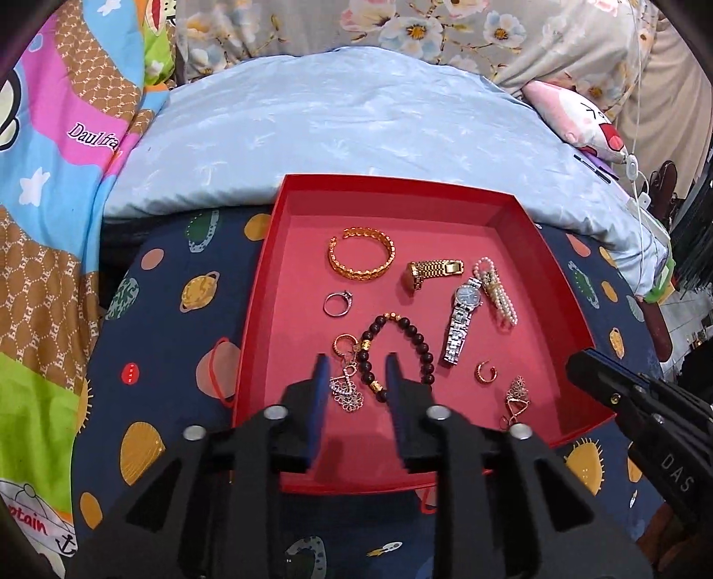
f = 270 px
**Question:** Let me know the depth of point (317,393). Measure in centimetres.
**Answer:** 9.1 centimetres.

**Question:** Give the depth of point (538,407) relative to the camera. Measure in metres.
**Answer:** 0.167 metres.

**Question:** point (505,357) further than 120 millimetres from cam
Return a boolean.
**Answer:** True

